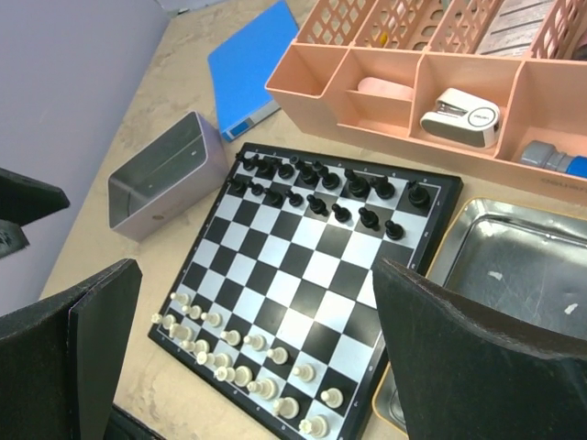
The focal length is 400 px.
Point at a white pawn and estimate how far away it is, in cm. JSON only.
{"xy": [331, 396], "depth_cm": 34.1}
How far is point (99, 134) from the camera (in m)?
0.788
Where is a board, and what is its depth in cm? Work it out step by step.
Pixel: (275, 272)
Endpoints: (243, 409), (346, 159)
Size in pixels = √((346 - 243)² + (409 - 159)²) = 270 px
Real size ≈ 28.1 cm
Distance from the camera = focal length · real size / size in pixels = 400 · 28.1 / 270 = 41.6 cm
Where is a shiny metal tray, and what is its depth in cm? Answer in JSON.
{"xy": [545, 265], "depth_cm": 30.9}
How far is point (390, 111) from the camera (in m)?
0.403
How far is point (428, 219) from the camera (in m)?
0.361
